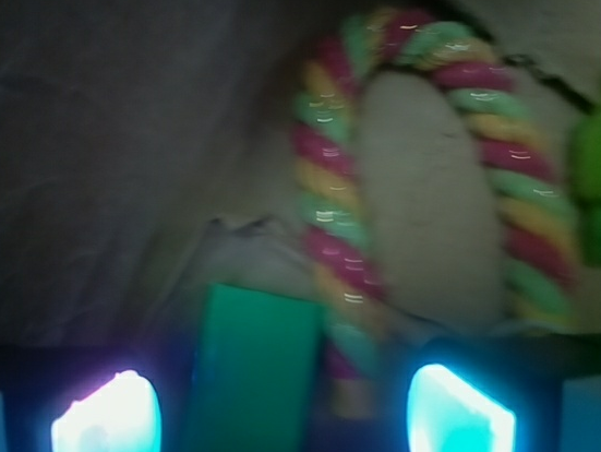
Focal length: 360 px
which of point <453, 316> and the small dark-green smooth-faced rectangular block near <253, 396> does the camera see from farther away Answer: Point <453, 316>.
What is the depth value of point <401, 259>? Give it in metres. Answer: 0.143 m.
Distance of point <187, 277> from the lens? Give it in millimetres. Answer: 131 mm.
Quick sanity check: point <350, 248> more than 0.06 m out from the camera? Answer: Yes.
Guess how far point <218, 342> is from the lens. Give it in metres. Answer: 0.110 m.
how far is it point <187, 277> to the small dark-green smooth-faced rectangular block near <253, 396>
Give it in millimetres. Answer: 49 mm.
